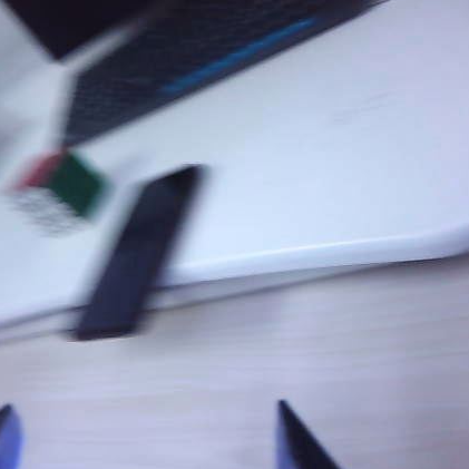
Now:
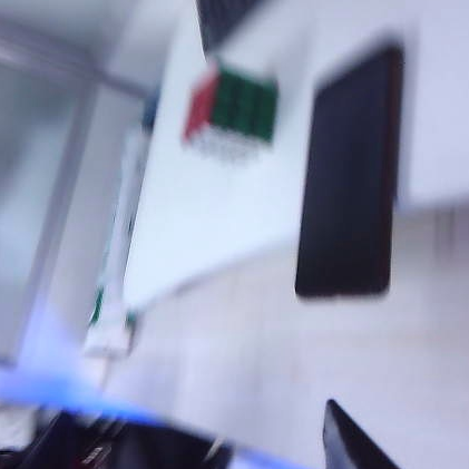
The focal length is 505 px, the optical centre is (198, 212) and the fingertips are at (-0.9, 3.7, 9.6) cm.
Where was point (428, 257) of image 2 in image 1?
[189, 333]
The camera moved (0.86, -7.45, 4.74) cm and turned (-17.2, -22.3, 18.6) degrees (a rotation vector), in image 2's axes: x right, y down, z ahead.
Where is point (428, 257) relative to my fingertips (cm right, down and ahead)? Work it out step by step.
In image 1: (189, 333)
Lens distortion: small
With the camera's turn undone = (189, 333) rotated by (17.2, 22.3, -18.6) degrees = (407, 146)
Shift in y = 146 - 257 = -111 px
Pixels from centre = 146 - 212 = -66 px
Depth = (focal length × move down - pixels from centre × move ahead) / shift = (505 × (-7.45) - (-66) × 4.74) / (-111) = (-3762.25 - (-312.84)) / (-111) = -3449.41 / (-111) = 31.1 cm
Right of the camera = (x - centre x) × depth / focal length = (428 - 198) × 31.1 / 505 = 14.2 cm
Down from the camera = (y - centre y) × depth / focal length = (257 - 212) × 31.1 / 505 = 2.8 cm
Offset = (right, down, depth) - fingertips = (14.2, 2.8, 31.1) - (-0.9, 3.7, 9.6) = (15.1, -0.9, 21.5) cm
If I closed now, would that point be between the fingertips? no
